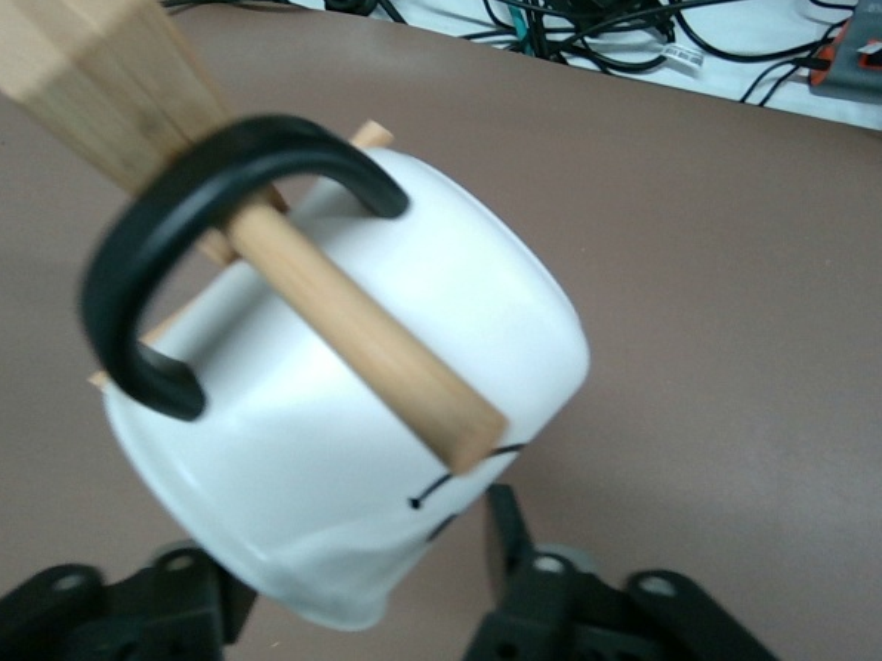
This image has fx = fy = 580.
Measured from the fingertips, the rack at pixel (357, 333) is 9.9 cm away.
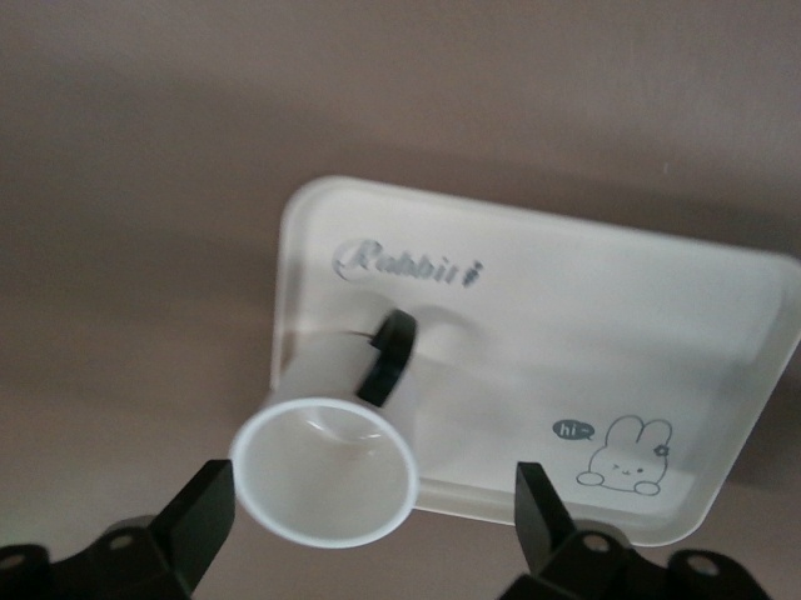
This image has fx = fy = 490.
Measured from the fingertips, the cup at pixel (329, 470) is 14.9 cm away.
